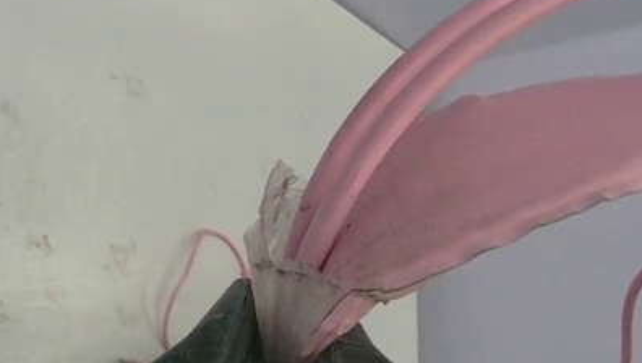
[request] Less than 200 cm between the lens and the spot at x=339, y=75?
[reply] Yes
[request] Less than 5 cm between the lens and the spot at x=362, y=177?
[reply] No
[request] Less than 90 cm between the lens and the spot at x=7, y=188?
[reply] Yes
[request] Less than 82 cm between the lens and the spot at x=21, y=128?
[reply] Yes
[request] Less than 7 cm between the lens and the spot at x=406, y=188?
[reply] No
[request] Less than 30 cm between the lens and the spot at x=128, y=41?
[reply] No
